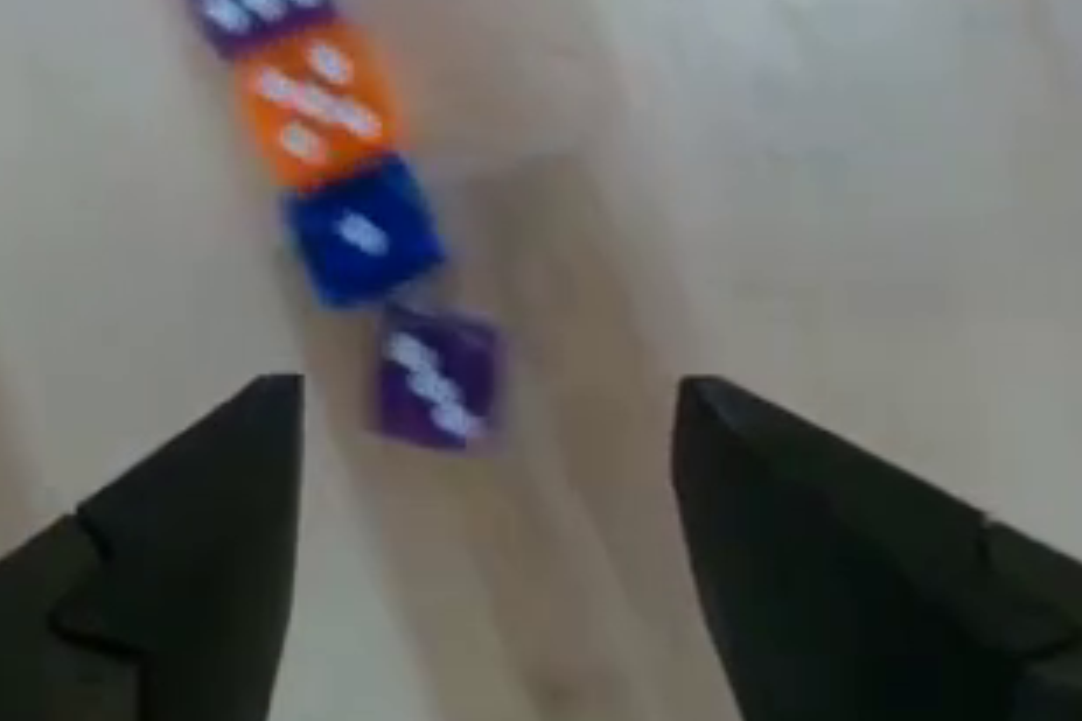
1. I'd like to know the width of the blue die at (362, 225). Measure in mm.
13
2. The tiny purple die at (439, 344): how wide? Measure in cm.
1.2
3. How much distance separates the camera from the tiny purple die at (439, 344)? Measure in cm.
11.8
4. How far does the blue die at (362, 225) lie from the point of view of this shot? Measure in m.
0.116
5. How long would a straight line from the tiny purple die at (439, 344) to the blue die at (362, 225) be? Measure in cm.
1.5
